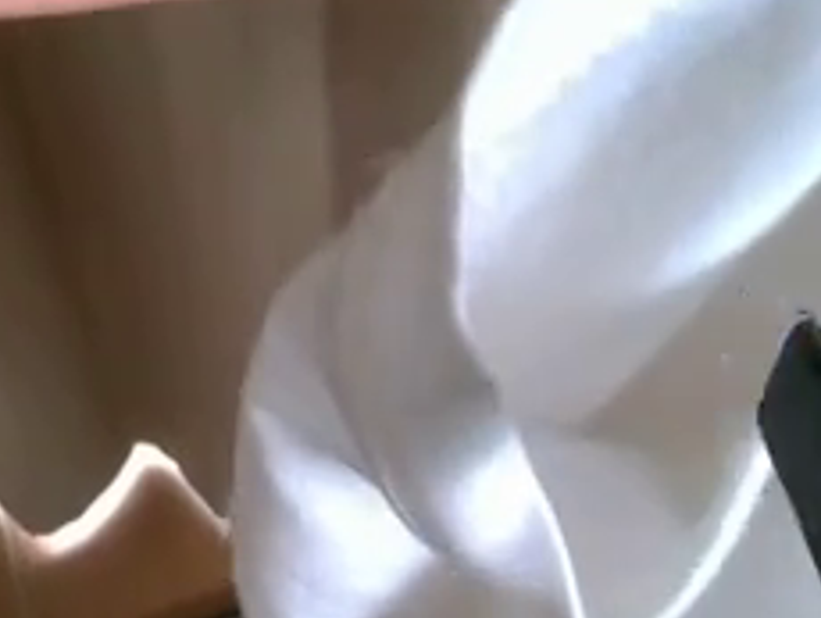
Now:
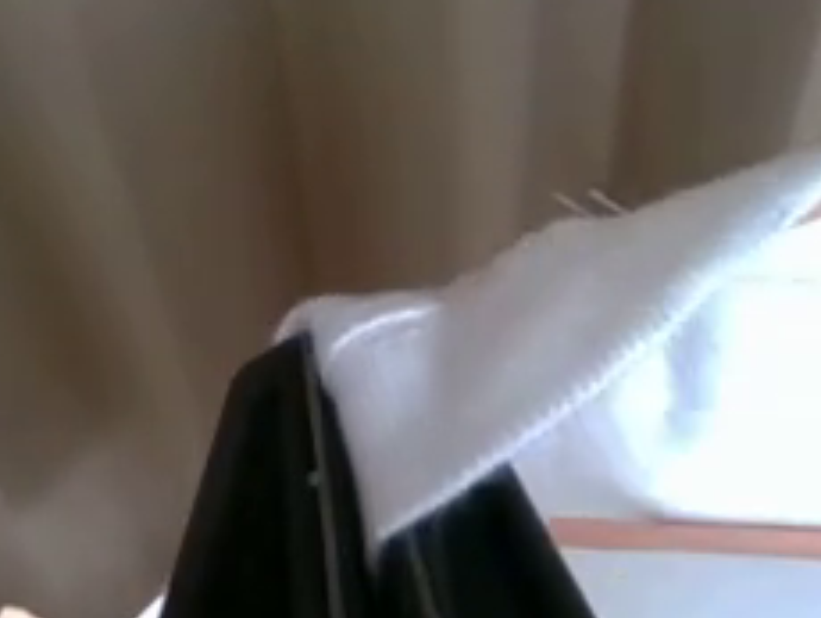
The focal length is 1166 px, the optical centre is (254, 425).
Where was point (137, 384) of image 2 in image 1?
out of view
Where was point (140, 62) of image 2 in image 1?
out of view
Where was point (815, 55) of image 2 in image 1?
out of view
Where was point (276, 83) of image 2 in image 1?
out of view
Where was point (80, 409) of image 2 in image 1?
out of view
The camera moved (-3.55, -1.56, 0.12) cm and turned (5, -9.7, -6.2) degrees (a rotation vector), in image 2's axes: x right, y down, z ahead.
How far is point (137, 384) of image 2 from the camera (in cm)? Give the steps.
Same point in image 1: out of view, so can't triangulate
Depth: about 93.7 cm
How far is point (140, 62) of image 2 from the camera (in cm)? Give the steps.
Same point in image 1: out of view, so can't triangulate
Depth: about 66.8 cm
